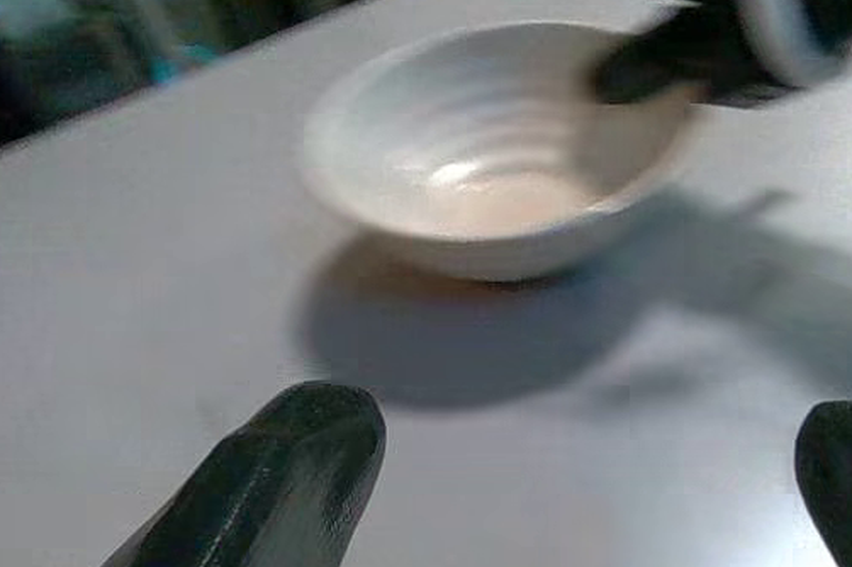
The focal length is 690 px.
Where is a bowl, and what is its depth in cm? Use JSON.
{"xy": [470, 150], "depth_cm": 34.2}
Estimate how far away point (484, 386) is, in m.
0.25
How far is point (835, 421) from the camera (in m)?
0.09
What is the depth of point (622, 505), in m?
0.20
